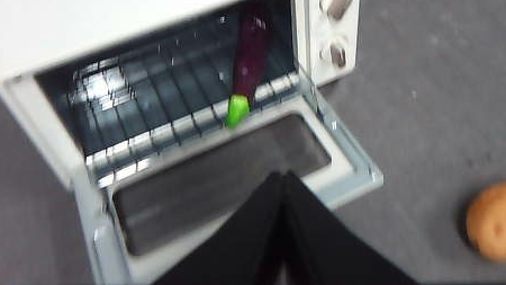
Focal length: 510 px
1. Align with the eggplant near x=252, y=53: left or right?
left
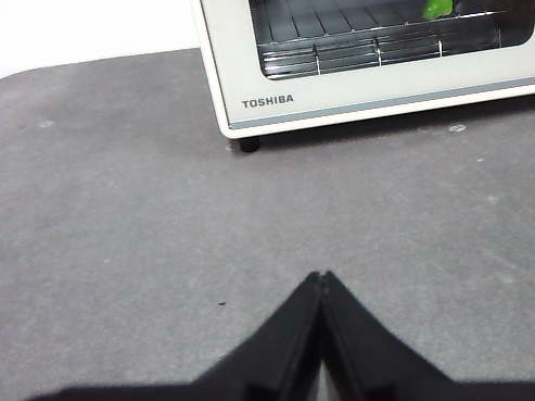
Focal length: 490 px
2. Align with the green cap near x=440, y=1: left or right?
right
